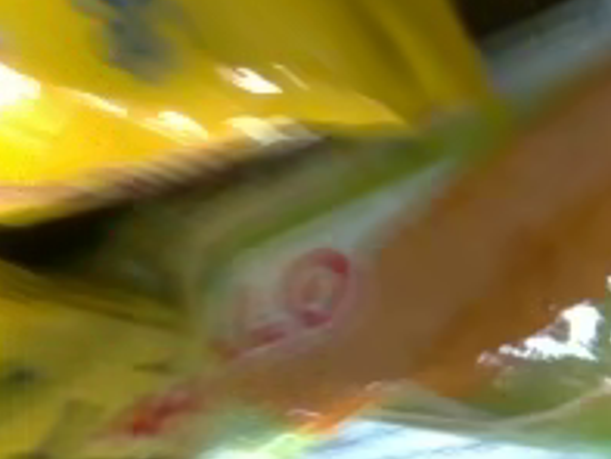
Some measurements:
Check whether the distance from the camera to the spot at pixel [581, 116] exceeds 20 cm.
no

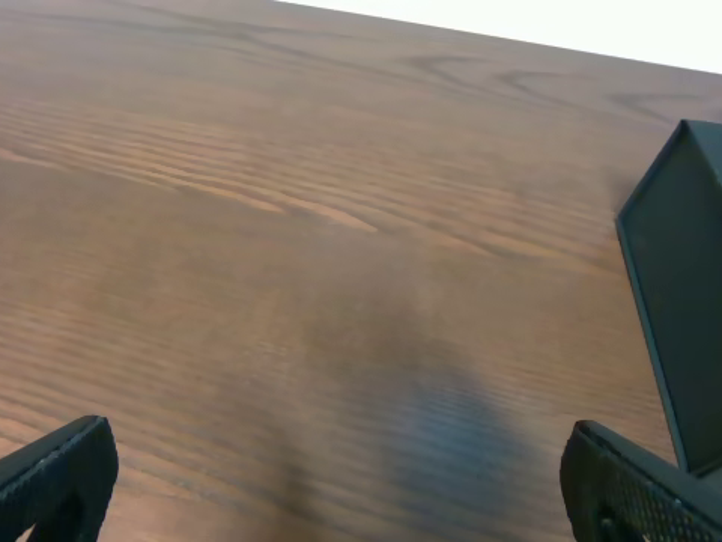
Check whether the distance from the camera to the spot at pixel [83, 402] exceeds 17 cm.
yes

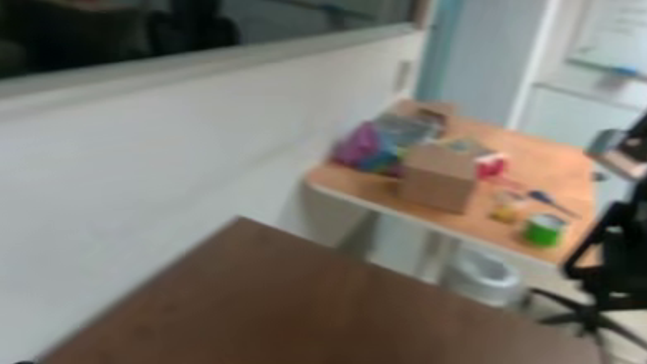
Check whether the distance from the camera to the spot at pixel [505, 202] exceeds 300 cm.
no

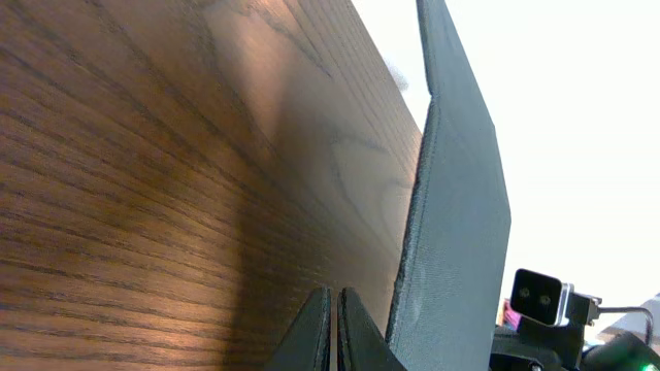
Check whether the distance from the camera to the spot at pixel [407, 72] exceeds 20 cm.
yes

